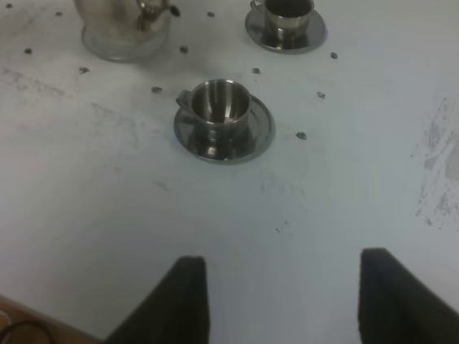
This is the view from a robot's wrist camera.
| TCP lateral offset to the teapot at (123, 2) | left by 129mm |
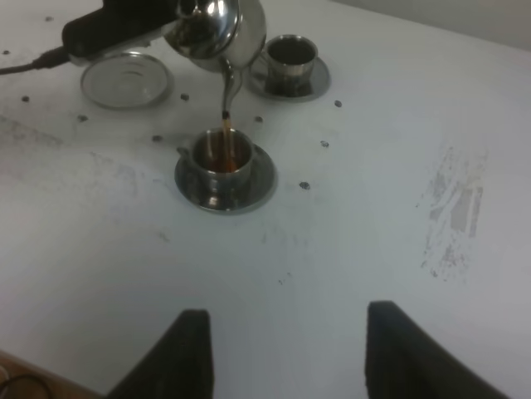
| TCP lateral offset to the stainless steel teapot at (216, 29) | left by 37mm |
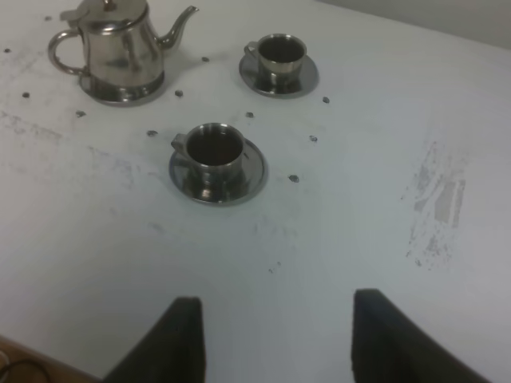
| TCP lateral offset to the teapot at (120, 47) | left by 139mm |
